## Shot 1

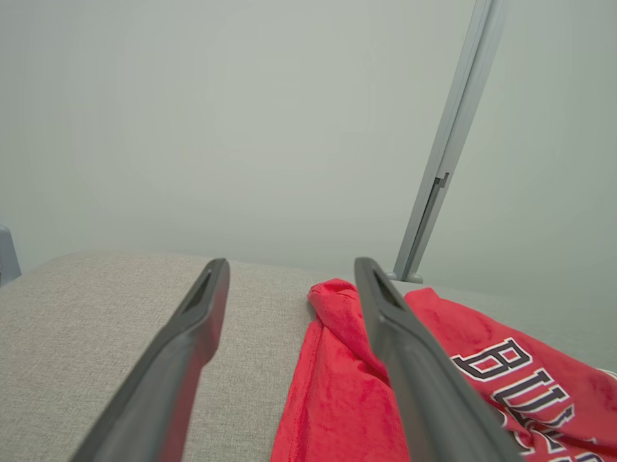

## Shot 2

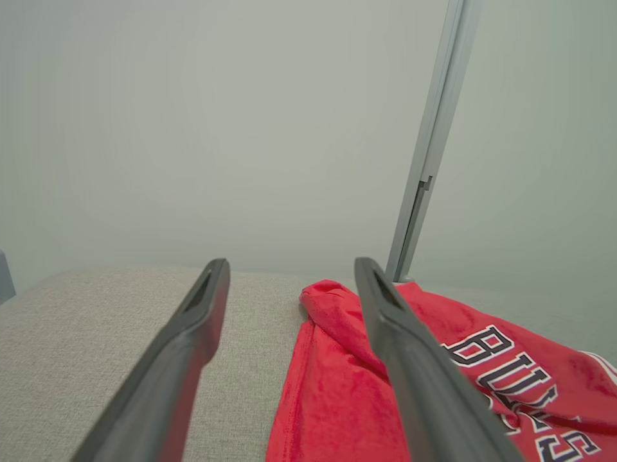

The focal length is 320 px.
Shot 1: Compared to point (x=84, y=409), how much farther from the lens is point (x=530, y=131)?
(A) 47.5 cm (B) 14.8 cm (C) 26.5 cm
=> A
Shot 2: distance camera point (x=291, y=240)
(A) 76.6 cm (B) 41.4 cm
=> A
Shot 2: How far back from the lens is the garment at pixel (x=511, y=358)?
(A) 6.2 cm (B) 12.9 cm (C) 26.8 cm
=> C
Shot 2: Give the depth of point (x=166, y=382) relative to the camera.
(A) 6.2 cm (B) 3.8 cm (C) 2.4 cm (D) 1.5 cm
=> A
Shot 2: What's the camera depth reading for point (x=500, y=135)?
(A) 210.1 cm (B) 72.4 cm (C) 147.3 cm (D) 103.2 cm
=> B
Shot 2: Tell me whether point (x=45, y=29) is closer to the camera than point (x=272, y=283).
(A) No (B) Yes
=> A
